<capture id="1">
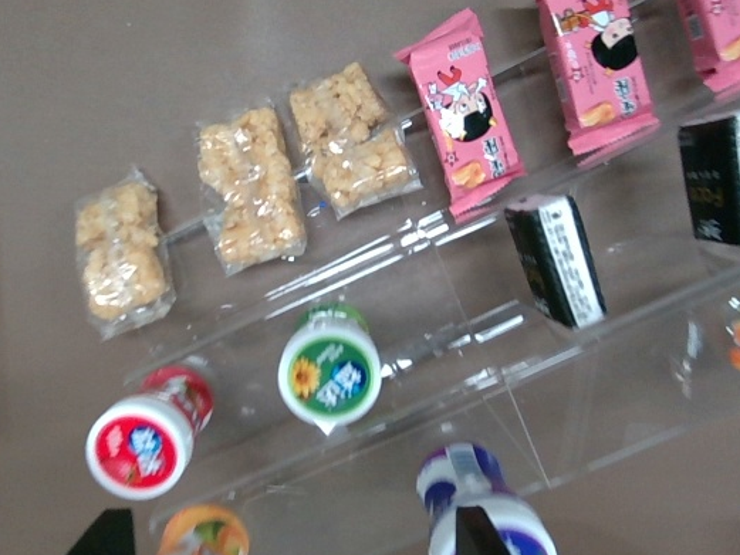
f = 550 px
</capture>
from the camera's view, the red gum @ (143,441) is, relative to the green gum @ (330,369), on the left.
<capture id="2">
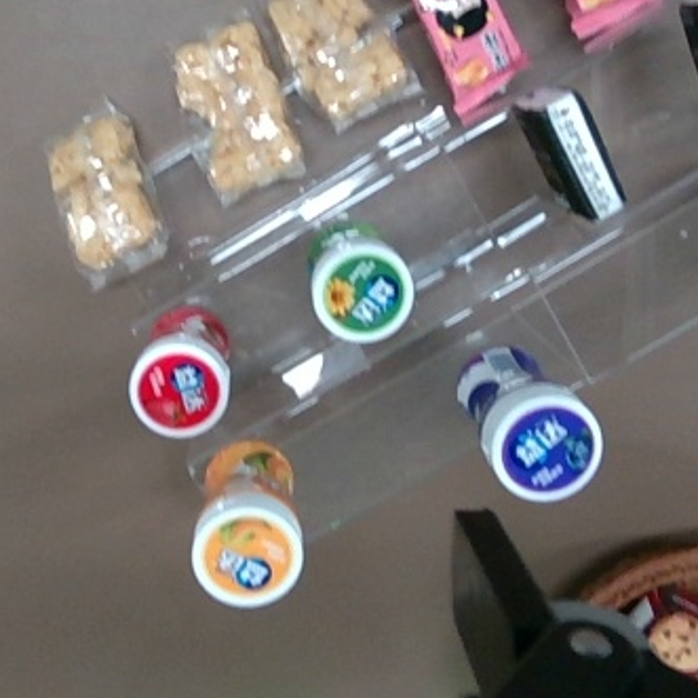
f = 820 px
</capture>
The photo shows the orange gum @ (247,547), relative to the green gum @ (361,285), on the left.
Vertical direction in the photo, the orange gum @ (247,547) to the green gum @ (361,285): up.
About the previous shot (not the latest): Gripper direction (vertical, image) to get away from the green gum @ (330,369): down.
